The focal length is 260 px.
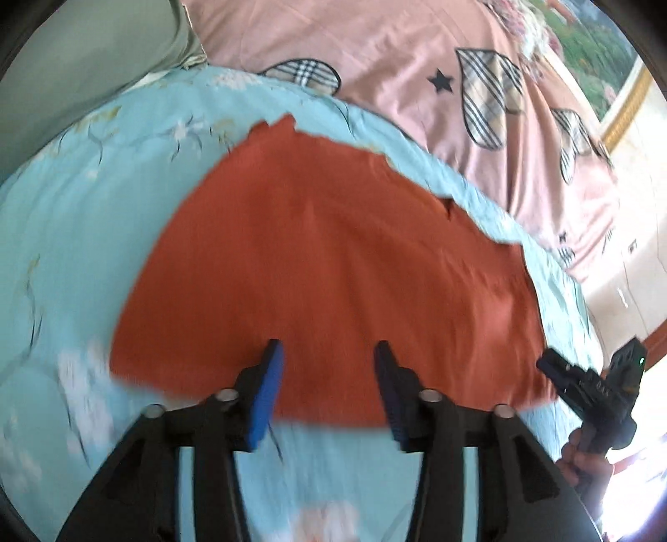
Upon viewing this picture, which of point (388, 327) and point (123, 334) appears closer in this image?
point (123, 334)

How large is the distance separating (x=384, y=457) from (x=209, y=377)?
12.0 cm

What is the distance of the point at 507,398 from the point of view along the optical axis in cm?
21.3

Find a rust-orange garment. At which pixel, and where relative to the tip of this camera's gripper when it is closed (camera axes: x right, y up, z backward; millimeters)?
[326,267], offset (-1, 43, -54)

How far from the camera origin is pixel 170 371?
109 millimetres

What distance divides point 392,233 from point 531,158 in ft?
1.490

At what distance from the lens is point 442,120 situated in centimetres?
35.6

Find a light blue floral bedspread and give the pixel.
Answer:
[84, 234]

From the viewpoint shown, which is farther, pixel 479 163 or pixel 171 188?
pixel 479 163

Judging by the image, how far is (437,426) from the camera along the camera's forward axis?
0.202 ft

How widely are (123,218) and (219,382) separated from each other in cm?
14.0

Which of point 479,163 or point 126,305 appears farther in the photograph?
point 479,163

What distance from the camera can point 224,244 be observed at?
0.154 metres

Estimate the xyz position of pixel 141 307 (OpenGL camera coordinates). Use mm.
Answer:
(-102, -15, -114)

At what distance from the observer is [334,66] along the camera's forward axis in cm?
30.9

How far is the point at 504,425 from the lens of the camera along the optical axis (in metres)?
0.058

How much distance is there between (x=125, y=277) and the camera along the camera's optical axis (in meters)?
0.127

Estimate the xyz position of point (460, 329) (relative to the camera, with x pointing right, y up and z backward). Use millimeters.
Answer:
(117, -44, -206)

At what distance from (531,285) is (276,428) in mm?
450
